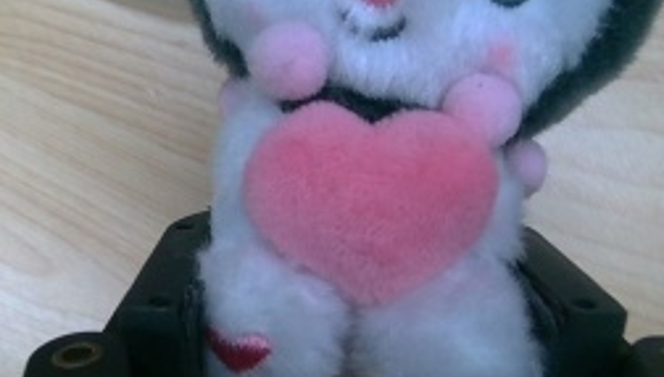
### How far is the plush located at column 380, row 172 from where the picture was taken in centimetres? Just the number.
5.7

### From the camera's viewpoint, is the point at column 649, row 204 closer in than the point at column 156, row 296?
no

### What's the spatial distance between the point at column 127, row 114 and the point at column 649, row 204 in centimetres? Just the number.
16.1

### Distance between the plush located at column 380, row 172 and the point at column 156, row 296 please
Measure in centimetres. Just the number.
3.4

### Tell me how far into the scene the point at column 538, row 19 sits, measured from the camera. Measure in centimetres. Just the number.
6.2

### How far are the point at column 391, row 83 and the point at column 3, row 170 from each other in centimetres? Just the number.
14.7

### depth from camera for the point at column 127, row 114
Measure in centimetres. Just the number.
17.1

